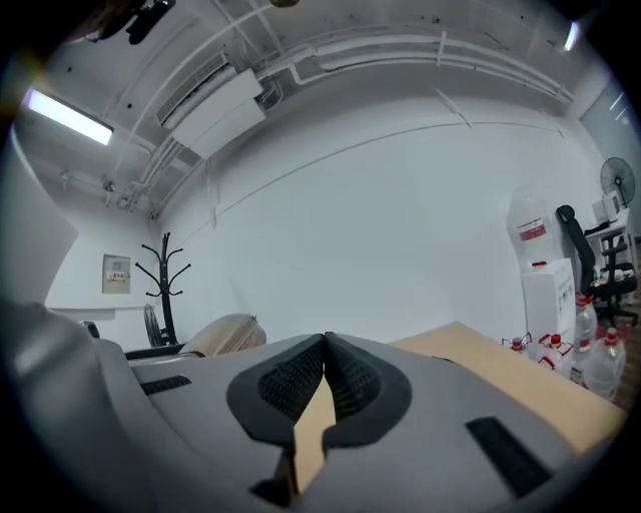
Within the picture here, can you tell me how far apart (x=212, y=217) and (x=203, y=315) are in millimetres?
1078

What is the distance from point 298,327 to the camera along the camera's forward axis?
105.1 centimetres

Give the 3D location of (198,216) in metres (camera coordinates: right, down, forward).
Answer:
(-1.532, -0.512, 1.583)

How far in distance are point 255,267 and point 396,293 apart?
107.6cm

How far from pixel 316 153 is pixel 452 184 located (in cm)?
111.7

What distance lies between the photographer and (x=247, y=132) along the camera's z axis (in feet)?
5.135

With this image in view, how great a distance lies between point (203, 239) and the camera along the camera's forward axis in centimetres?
149.0

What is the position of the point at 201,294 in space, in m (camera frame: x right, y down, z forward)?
(-1.314, 0.400, 1.412)

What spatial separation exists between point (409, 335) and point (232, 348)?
103.2 centimetres

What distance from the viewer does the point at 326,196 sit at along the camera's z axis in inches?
43.76

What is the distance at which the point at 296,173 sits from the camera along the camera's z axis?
47.96 inches

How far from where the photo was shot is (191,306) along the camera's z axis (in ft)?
4.789

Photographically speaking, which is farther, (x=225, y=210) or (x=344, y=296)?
(x=225, y=210)

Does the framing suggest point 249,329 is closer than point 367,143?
Yes

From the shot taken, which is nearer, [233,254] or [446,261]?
[446,261]

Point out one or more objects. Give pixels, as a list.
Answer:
- table (520, 386)

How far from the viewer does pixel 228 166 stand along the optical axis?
1548mm

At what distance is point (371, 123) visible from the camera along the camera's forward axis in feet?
3.585
